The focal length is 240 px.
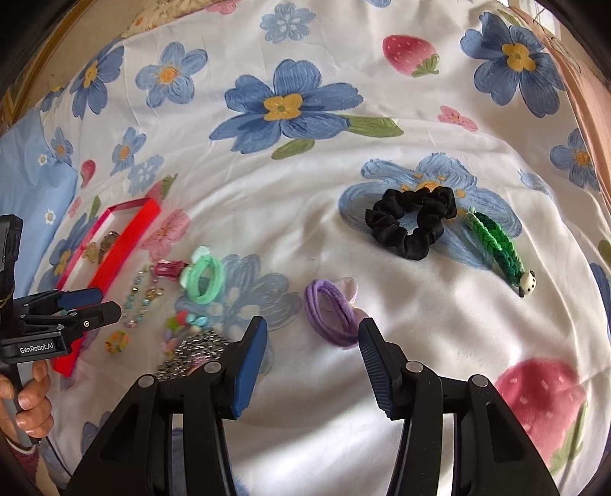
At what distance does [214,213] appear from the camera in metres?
0.24

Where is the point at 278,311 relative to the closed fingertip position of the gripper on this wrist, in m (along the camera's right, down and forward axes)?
(-0.024, -0.001, 0.033)

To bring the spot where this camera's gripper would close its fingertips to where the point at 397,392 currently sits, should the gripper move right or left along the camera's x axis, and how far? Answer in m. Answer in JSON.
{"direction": "right", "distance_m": 0.029}

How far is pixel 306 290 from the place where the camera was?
0.15 m

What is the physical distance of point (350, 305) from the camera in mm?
145

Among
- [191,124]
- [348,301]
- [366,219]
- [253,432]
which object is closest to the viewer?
[253,432]

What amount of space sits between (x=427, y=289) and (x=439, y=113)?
35.6cm

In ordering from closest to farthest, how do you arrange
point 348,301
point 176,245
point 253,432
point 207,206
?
point 253,432
point 348,301
point 176,245
point 207,206

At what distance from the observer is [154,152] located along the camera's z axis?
405 millimetres

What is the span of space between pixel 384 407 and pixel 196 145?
0.47 metres

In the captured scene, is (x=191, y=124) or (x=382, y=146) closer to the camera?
(x=382, y=146)

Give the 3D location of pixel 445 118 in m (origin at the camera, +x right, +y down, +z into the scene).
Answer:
(0.231, -0.243, 0.298)

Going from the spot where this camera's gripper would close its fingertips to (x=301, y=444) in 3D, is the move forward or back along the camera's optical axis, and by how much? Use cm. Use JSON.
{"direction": "back", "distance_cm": 3.8}

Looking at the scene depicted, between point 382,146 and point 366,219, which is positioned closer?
point 366,219

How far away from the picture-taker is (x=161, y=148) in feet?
1.32

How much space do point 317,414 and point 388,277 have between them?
0.10m

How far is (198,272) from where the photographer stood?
0.604ft

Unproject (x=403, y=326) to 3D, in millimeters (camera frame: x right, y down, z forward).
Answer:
(58, 42, 135)

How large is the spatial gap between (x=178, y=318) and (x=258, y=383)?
3.66 inches

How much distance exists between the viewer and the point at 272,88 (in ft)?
1.22

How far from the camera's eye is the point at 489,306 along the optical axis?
12.2cm

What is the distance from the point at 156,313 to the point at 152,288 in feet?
0.11

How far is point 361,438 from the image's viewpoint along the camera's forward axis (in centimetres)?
9.3

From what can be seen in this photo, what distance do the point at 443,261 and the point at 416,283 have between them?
1.11 inches

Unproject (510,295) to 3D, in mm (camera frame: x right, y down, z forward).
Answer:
(143, 25, 121)

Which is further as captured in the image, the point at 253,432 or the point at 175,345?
the point at 175,345

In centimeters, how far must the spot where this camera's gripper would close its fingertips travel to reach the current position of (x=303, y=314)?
2.6
